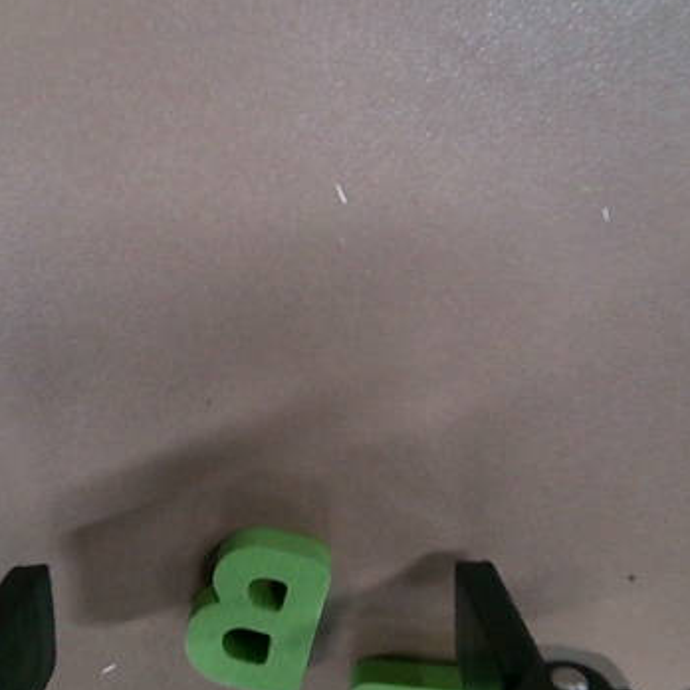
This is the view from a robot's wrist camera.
Distance between end-effector fingertips and the green letter at pixel (x=252, y=623)? Answer: 11 millimeters
